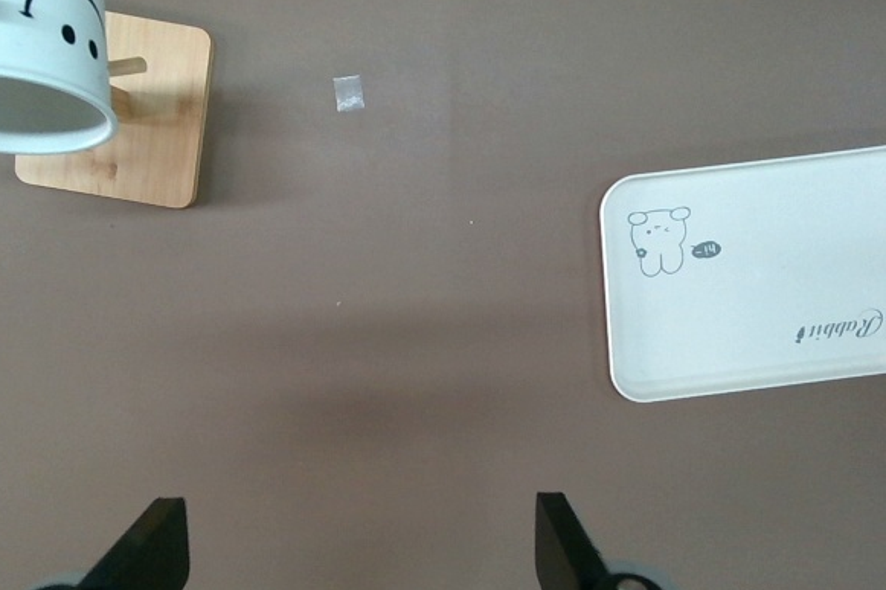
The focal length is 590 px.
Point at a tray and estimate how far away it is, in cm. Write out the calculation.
Pixel: (744, 270)
Edge pixels: (737, 165), (762, 386)
Apparent size = √((762 - 737)² + (386 - 165)²) = 222 px
Actual size ≈ 21.6 cm
Depth = focal length × actual size / apparent size = 590 × 21.6 / 222 = 57.4 cm
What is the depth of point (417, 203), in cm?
54.5
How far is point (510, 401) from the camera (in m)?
0.573
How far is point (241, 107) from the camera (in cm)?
53.0
